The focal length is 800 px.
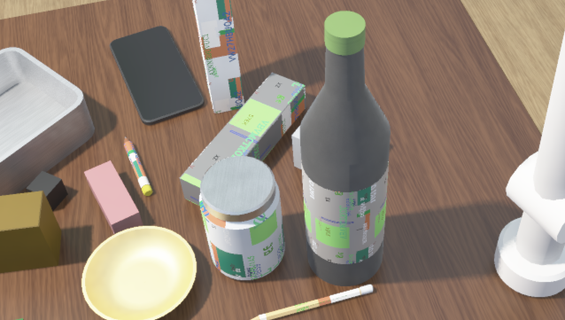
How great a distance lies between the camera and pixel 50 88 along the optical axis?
0.959 m

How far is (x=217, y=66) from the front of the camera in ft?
2.930

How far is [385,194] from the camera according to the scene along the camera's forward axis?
717mm

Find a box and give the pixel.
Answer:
(250, 129)

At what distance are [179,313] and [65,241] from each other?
0.155 m

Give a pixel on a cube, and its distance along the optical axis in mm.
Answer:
(50,188), 856 mm

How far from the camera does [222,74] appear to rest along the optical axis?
35.62 inches

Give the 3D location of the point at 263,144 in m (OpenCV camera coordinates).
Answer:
(-0.021, -0.017, 0.883)

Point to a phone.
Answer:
[156,75]

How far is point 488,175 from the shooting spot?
34.10 inches

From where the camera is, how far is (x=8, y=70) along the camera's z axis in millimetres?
978

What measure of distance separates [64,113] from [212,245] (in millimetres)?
246

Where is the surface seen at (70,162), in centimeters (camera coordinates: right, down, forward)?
(-23.9, 0.3, 91.3)

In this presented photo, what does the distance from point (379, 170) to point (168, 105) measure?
362 millimetres

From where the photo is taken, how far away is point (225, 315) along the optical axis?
2.545ft

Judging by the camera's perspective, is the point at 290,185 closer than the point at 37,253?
No

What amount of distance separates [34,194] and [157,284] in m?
0.149

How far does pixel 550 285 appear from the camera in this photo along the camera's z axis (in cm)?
74.8
